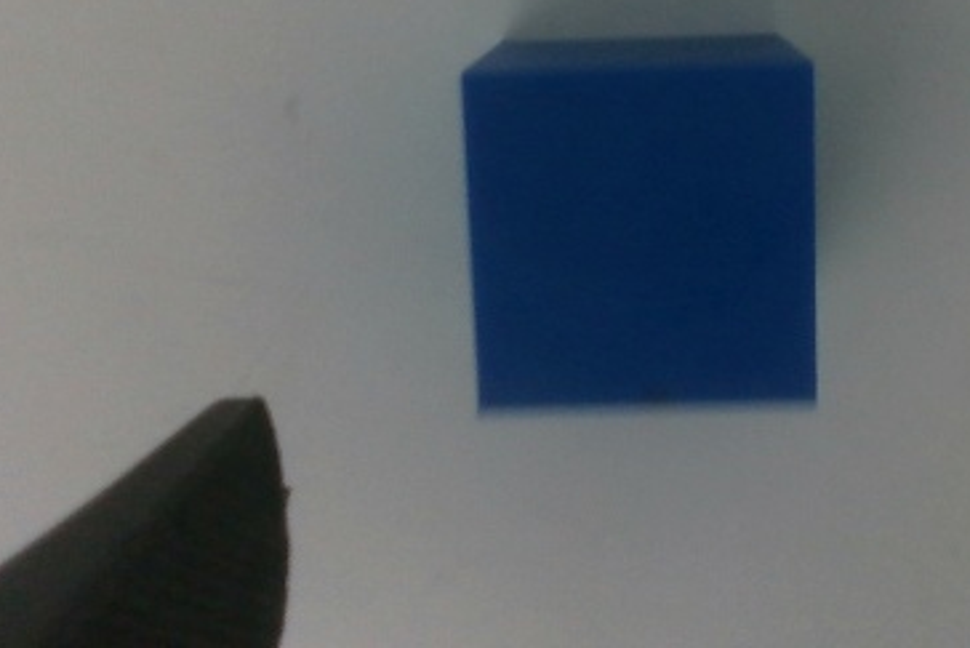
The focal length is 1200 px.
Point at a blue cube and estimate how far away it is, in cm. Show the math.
Location: (643, 222)
Edge pixels: (470, 227), (813, 219)
Size in the image = √((813 - 470)² + (227 - 219)²) = 343 px
Actual size ≈ 4.9 cm
Distance from the camera = focal length · actual size / size in the image = 1200 · 4.9 / 343 = 17.1 cm
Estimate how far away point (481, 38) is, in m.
0.218
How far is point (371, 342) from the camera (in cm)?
22.8
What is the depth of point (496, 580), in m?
0.236
